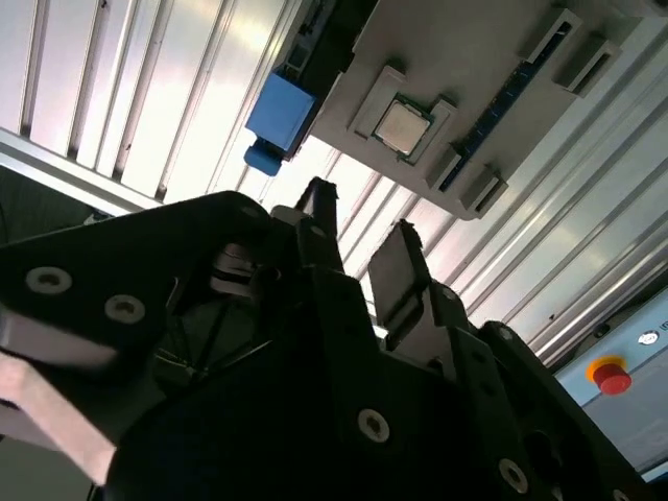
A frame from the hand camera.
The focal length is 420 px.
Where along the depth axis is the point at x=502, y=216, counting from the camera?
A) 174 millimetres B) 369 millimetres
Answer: B
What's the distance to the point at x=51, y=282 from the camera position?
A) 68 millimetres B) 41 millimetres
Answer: A
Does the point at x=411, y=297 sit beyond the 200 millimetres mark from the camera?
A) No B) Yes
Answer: A
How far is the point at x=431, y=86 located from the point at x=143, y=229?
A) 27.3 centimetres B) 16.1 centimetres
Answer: A
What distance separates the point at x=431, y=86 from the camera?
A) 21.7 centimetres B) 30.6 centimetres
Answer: B
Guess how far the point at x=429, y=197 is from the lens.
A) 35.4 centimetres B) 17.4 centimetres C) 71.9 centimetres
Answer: A
